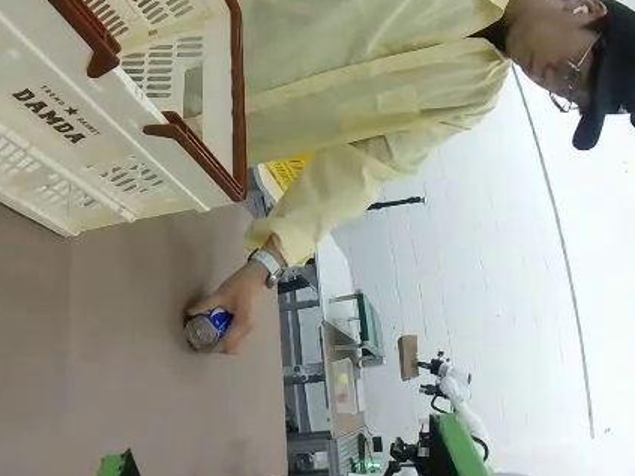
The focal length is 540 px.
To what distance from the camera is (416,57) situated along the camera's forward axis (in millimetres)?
842

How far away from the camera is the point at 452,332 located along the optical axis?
381.8 cm

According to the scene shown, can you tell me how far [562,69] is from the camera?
2.748 ft

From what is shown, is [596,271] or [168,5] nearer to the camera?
[168,5]

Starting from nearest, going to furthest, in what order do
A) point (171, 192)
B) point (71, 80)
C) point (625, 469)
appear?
point (71, 80)
point (171, 192)
point (625, 469)

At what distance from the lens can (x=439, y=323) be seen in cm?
385.4

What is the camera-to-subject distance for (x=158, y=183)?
458 mm

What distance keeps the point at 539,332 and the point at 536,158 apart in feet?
4.289

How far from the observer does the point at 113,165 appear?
41.6 cm

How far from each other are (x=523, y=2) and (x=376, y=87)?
1.000ft

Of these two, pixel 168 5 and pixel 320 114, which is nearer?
pixel 168 5

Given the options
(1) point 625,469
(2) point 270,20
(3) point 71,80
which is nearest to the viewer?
(3) point 71,80

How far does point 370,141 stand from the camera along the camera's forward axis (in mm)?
960

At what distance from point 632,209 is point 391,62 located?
12.034ft

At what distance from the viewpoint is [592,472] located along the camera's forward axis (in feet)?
11.040

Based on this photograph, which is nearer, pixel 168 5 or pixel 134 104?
pixel 134 104

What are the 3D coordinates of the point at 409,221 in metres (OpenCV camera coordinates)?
(0.690, -0.128, 4.063)

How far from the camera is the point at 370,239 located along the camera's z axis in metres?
4.096

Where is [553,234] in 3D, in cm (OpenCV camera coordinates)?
(175.7, -4.5, 381.5)

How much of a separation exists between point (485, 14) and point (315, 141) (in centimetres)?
36.6

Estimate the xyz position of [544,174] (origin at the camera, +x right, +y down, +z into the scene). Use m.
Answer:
(1.734, -0.497, 3.921)

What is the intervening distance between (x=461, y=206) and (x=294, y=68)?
3.340m

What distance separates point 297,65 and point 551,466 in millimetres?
3635
